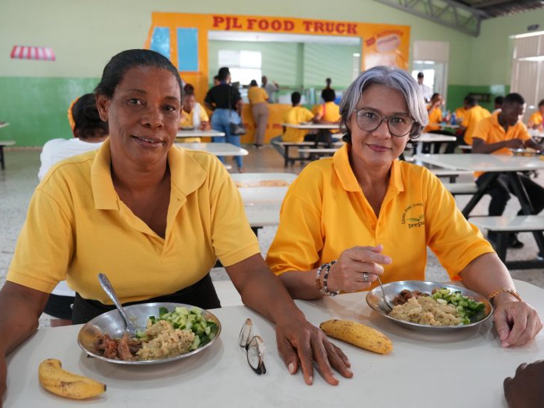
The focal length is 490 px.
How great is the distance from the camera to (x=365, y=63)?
12.1 meters

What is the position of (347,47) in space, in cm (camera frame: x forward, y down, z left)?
(1550, -493, -239)

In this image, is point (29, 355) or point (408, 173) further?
point (408, 173)

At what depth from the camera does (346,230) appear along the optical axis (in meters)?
1.63

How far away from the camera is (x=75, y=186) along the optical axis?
51.8 inches

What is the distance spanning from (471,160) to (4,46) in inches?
387

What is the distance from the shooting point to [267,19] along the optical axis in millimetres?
11353

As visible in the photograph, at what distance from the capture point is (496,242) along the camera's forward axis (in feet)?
12.5

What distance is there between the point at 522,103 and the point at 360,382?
4.71m

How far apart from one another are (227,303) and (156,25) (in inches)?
394

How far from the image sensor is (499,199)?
4.51 m

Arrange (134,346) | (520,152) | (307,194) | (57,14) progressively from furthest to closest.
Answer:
(57,14), (520,152), (307,194), (134,346)

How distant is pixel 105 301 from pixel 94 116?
149 cm

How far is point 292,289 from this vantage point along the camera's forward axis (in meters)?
1.42

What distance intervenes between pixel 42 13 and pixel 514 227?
10329 millimetres

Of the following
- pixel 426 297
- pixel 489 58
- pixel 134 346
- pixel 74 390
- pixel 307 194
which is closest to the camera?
pixel 74 390

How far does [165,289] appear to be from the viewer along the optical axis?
142cm

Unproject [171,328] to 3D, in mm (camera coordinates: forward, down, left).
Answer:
(1084, 273, 221)

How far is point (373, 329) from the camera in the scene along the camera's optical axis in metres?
1.16

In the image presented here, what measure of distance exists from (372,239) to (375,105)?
44 cm

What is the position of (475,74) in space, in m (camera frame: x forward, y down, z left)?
(13.43, -3.54, -5.56)

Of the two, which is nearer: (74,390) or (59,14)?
(74,390)

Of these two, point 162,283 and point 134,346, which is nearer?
point 134,346
